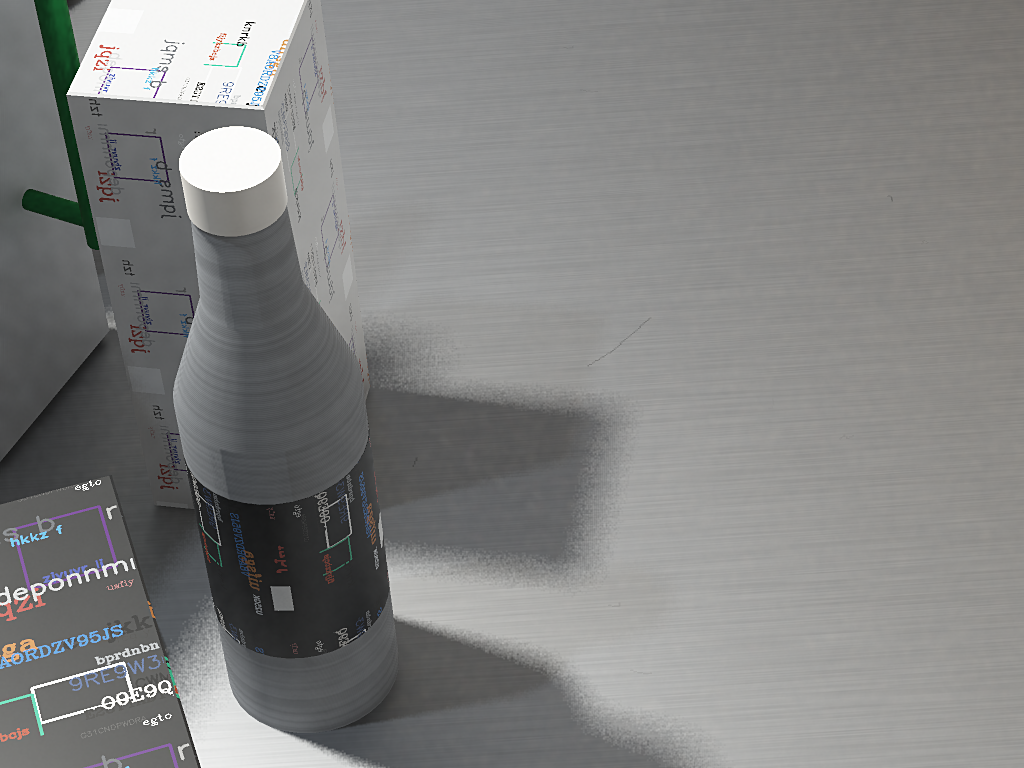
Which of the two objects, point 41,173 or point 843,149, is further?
point 843,149

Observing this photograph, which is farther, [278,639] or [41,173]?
[41,173]

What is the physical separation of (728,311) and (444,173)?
146mm

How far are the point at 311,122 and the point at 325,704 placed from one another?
19.8 cm

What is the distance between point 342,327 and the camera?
1013 millimetres

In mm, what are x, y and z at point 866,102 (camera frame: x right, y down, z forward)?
(151, -120, 1174)

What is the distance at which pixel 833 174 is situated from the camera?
1.142 metres

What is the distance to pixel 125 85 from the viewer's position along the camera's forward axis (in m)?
0.892

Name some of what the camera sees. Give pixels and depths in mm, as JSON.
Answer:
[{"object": "bottle", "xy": [278, 456], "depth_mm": 853}]

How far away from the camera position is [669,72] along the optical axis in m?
1.196

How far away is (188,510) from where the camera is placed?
102.6cm

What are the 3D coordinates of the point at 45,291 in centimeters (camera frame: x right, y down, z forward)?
(-17.6, -3.5, 104.1)

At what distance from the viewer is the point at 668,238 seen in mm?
1119

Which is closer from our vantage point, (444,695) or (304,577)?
(304,577)

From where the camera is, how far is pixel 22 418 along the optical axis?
1.052m

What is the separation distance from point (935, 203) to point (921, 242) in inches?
0.98

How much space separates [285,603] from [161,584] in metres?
0.113

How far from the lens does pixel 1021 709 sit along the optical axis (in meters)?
0.938
